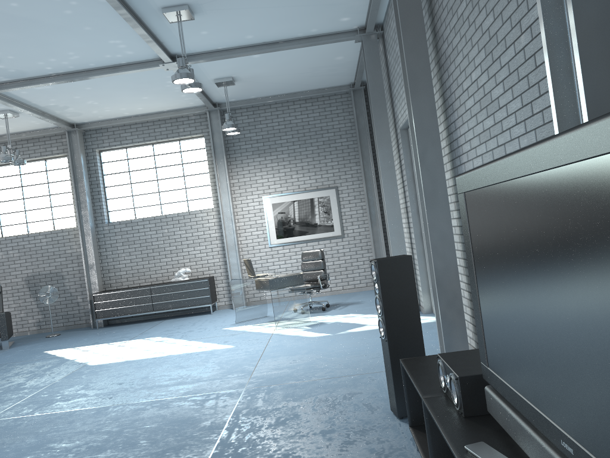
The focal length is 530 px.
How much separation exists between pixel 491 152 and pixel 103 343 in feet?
22.5

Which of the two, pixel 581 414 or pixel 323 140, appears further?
pixel 323 140

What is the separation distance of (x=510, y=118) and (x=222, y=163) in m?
7.72

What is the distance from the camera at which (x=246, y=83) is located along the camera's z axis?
923cm

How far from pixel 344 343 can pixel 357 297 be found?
11.9 feet

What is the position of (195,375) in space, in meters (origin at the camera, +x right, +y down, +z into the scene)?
(-1.11, 1.48, 5.36)

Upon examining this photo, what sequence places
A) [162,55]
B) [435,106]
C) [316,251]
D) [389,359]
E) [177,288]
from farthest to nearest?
[177,288] > [316,251] > [162,55] > [435,106] > [389,359]

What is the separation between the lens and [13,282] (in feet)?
34.9

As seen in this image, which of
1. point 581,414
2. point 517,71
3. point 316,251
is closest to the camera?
point 581,414

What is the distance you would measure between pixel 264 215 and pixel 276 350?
15.6 feet

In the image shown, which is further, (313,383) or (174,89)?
(174,89)

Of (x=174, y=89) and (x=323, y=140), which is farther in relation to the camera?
(x=323, y=140)

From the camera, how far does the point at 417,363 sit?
287cm

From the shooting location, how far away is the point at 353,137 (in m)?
10.4

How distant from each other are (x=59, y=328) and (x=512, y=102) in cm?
1009

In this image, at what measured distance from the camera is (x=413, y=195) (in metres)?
7.04

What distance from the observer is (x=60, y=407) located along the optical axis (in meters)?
4.86

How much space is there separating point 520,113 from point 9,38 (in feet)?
19.3

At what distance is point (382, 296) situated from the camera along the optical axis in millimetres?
3423

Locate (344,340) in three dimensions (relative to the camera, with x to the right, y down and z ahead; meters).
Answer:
(0.45, 1.28, 6.05)

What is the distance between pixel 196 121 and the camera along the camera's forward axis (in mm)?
10507

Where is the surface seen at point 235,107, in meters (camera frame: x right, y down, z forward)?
(-1.35, -2.36, 10.24)

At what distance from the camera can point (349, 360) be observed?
512cm
